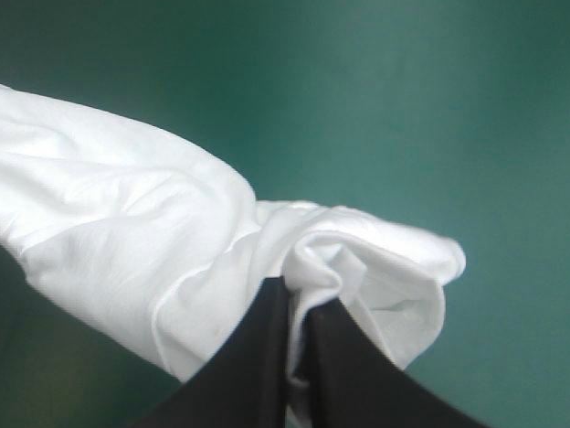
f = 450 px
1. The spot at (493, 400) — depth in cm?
Looks like 38.9 centimeters.
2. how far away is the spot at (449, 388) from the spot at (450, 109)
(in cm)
About 26.8 centimeters, straight-line.
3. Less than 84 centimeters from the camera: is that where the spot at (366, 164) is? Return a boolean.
True
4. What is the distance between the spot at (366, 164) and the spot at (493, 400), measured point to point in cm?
roughly 23.7 centimeters
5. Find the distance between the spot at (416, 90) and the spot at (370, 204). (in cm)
Roughly 13.7 centimeters.
